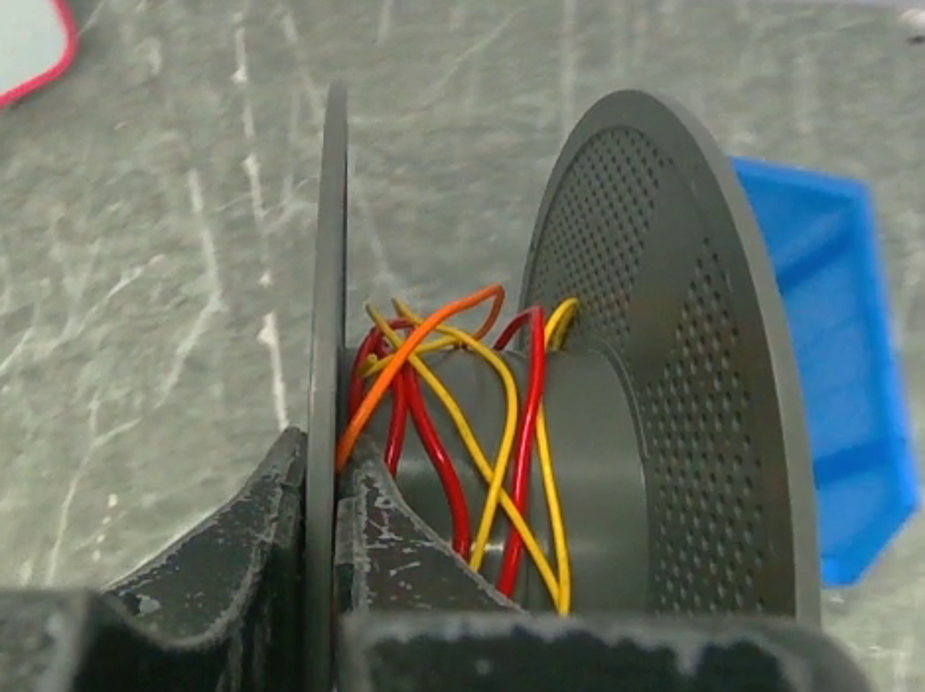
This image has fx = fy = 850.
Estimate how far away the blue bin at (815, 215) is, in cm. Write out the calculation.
True size ≈ 22.8 cm
Edge pixels: (800, 170), (881, 552)
Apparent size = √((881 - 800)² + (552 - 170)²) = 390 px
Depth = focal length · true size / apparent size = 850 · 22.8 / 390 = 49.7 cm
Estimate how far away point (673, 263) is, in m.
0.16
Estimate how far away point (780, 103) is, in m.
0.69
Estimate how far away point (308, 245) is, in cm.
55.8
